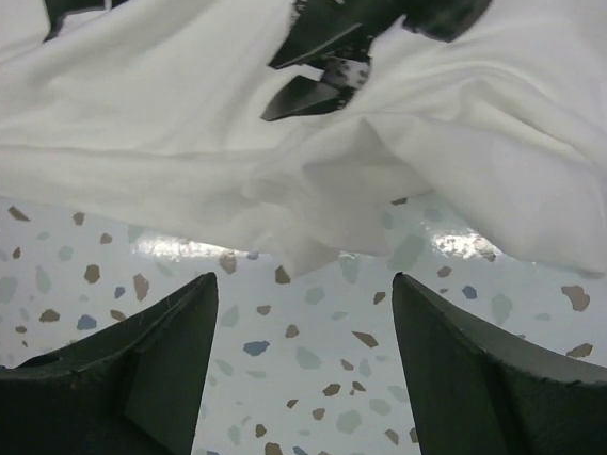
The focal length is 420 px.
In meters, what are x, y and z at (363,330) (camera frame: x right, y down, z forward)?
(0.040, 0.069, 0.277)

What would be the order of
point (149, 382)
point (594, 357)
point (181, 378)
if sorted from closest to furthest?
point (149, 382) → point (181, 378) → point (594, 357)

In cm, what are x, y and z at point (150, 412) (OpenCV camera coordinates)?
(-3.2, 3.9, 8.7)

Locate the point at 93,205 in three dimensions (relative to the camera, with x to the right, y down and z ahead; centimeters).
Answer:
(-14.6, -1.6, 29.2)

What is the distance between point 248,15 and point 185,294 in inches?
7.42

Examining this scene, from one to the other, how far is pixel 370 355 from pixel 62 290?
0.764ft

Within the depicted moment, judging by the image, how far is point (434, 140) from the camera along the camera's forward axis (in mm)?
195

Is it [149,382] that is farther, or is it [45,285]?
[45,285]

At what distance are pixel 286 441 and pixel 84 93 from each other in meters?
0.281

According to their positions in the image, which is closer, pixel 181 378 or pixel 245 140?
pixel 181 378

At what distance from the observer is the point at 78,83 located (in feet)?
0.892

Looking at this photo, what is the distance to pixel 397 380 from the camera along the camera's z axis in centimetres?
28.1

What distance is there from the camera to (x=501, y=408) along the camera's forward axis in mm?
66

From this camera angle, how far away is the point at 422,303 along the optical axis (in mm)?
112

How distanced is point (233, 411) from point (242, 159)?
0.188 metres

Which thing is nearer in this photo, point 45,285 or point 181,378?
point 181,378

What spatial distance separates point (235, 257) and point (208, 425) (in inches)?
5.51

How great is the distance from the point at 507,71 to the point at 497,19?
0.090 ft

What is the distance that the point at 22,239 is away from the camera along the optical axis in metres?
0.311

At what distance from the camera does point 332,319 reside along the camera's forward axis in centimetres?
27.9

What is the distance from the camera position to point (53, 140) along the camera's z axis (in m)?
0.286

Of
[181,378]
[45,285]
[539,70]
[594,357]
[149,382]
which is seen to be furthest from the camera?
[45,285]

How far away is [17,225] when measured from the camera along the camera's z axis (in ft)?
1.014
